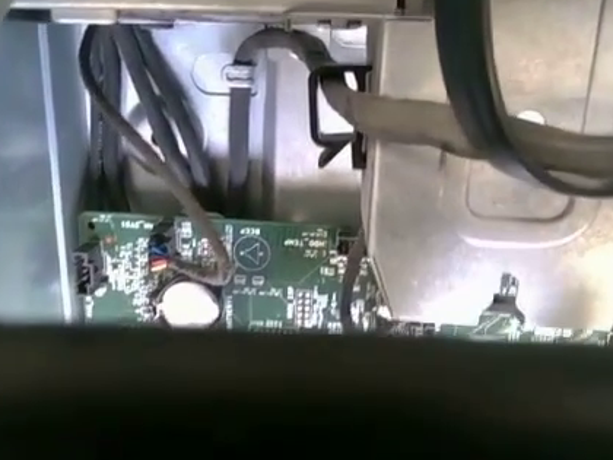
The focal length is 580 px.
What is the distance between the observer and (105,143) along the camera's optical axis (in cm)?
19.7

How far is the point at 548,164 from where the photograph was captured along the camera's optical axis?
7.5 cm

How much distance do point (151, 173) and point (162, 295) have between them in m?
0.044

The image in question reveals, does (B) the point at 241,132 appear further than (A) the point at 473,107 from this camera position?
Yes

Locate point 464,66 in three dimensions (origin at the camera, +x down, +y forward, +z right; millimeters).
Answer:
(-17, 61, 17)

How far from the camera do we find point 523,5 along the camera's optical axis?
0.291 ft

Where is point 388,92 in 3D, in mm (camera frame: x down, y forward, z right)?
(-22, 94, 13)

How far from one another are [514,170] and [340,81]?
4.6 centimetres

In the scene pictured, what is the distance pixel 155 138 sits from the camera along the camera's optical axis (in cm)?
19.3

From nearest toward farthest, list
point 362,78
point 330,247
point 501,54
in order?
1. point 501,54
2. point 362,78
3. point 330,247

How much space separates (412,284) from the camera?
10.4cm

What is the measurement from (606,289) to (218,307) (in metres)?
0.123

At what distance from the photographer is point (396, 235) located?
0.101 m

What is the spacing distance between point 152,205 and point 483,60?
0.164 m

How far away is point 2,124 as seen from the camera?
18.4cm

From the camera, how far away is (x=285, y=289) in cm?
19.5

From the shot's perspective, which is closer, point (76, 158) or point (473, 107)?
point (473, 107)

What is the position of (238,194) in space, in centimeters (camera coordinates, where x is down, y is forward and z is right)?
(-1.2, 19.8, -2.3)

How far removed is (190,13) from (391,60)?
0.035m

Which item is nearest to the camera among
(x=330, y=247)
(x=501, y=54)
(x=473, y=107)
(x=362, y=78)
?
(x=473, y=107)

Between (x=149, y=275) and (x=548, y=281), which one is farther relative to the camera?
(x=149, y=275)

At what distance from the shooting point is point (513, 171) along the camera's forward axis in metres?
0.074
